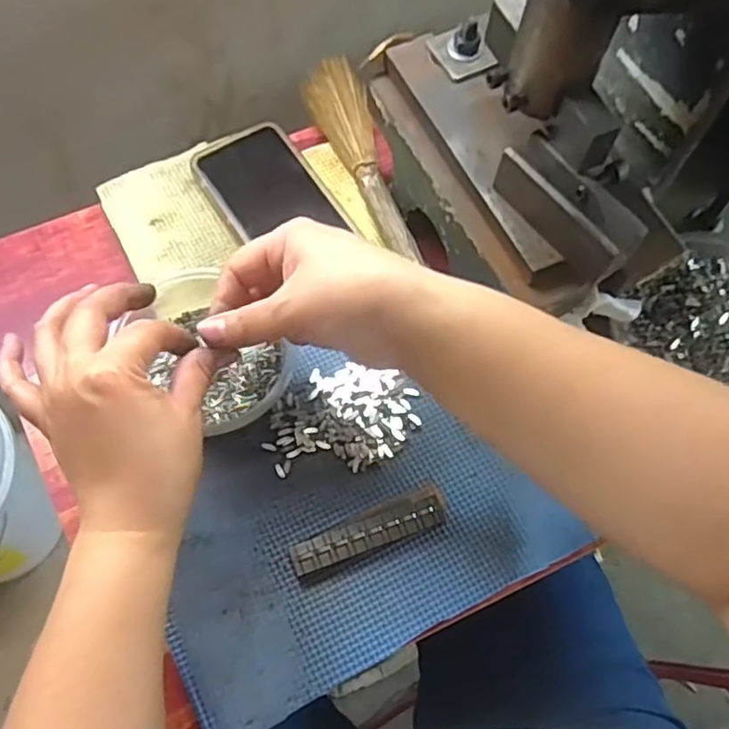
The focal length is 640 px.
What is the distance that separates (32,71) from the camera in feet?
2.020

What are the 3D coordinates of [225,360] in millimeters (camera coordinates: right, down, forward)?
(-78, 2, 356)

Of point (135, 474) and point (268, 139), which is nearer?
point (135, 474)

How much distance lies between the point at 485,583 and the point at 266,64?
21.32 inches

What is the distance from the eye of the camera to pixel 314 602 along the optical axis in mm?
366

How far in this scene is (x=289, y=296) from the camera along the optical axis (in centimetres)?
32.1

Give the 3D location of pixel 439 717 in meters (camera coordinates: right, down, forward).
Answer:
(0.069, 0.328, 0.538)

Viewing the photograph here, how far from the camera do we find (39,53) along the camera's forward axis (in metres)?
0.604

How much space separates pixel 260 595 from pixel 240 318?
6.49 inches

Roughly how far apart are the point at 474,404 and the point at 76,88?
520 mm

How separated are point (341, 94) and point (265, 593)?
39.7 centimetres

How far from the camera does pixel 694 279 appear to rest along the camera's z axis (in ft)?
1.549

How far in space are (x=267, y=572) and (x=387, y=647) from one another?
87mm

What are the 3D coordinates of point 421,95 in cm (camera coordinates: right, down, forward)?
(3.5, -16.5, 46.8)

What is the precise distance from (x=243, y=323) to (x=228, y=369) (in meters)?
0.085

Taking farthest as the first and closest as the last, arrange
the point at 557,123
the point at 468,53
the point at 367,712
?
the point at 367,712 > the point at 468,53 > the point at 557,123

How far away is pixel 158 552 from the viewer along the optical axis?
0.291 meters

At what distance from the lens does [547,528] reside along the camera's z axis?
0.403 m

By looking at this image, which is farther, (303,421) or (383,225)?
(383,225)

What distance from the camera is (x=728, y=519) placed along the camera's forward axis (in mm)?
292

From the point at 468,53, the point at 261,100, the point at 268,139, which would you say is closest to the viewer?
the point at 468,53

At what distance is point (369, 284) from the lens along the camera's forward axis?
1.013ft

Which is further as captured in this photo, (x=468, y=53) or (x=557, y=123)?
(x=468, y=53)
